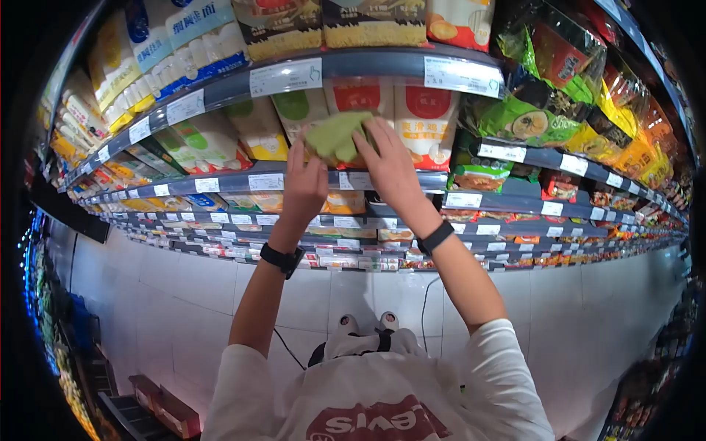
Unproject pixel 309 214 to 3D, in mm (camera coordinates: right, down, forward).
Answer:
(-93, -17, 386)

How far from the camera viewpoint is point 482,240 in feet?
3.135

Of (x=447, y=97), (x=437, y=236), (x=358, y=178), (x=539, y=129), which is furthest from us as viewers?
(x=358, y=178)

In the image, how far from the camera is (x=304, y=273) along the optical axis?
151.5 cm

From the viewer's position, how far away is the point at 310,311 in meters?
1.475

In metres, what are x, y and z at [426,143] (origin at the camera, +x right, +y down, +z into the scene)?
(0.113, -0.146, 0.381)

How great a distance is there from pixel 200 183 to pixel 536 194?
0.962 meters

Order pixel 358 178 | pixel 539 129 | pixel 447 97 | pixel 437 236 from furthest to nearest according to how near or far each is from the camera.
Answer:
pixel 358 178 → pixel 437 236 → pixel 447 97 → pixel 539 129

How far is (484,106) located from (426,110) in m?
0.099

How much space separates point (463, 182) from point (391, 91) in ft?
0.877

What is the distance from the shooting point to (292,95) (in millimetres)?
308

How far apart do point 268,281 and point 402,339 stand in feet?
1.295

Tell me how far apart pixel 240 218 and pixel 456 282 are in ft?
2.470

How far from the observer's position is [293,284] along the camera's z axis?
1494 millimetres

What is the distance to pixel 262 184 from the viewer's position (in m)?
0.489

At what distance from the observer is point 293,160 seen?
14.57 inches

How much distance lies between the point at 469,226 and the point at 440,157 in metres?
0.414

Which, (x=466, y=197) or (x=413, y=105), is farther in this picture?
(x=466, y=197)

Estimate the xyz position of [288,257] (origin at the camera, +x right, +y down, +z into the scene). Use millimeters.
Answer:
(-130, 57, 372)

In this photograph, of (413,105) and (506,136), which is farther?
(413,105)

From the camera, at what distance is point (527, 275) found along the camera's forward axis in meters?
1.460

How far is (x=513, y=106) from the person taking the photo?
0.203 metres

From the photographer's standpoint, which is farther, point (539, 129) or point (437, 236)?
point (437, 236)
